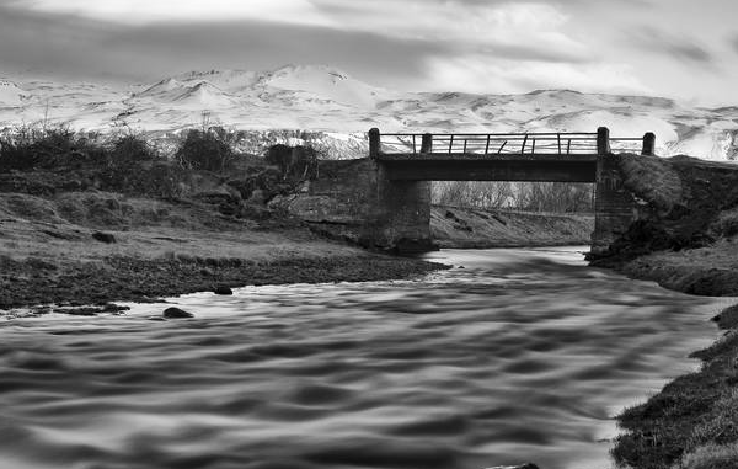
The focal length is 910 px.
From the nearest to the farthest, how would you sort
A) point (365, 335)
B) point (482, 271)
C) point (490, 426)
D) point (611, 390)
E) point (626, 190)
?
point (490, 426) < point (611, 390) < point (365, 335) < point (482, 271) < point (626, 190)

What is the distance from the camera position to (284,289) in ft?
94.8

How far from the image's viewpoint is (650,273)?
3541cm

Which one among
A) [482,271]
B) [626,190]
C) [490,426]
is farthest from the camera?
[626,190]

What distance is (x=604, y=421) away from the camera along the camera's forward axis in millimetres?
11359

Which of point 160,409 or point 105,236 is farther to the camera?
point 105,236

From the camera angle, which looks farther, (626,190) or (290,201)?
(290,201)

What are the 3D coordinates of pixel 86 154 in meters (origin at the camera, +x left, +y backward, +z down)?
(16.46, -53.56, -4.66)

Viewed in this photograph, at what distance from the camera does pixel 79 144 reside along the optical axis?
5428cm

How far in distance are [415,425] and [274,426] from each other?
5.71 feet

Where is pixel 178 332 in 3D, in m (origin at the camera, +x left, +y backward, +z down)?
(3.79, -18.19, 1.97)

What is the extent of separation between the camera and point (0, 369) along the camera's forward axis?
46.1ft

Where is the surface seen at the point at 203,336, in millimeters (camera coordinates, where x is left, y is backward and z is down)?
(3261, -17952, 2016)

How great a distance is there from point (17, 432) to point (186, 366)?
444 centimetres

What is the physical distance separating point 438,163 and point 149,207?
21.3 meters

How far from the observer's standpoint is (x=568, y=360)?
53.2 ft

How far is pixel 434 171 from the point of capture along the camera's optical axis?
59088 mm

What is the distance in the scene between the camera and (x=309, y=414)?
1193 cm

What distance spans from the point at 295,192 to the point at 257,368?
47.2m

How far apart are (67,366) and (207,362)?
2.24 meters

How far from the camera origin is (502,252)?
63.2 meters

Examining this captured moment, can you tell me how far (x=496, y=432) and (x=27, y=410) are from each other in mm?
6005
